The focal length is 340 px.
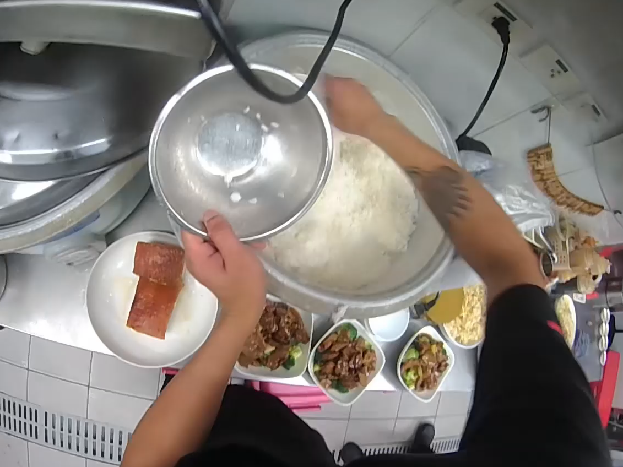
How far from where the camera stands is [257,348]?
56.4 centimetres

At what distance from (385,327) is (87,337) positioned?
59.8 centimetres

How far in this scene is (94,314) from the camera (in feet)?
1.537

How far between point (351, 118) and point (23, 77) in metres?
0.409

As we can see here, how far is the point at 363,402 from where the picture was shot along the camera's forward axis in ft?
4.899

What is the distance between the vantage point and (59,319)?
50.1 cm

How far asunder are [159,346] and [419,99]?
0.634 m

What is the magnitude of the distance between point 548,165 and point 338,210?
23.94 inches

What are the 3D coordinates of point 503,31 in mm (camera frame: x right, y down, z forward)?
(297, -317, 394)

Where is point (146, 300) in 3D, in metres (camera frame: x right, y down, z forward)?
(-0.263, 0.104, 0.493)

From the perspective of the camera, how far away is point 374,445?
1493mm

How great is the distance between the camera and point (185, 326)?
56.8cm

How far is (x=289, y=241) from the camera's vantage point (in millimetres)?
482

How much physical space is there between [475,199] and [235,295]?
26.9 cm

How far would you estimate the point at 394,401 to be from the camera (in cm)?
154.1

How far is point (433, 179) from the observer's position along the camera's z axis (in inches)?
15.05

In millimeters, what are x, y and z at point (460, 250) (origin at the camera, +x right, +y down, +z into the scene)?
(168, 16, 358)
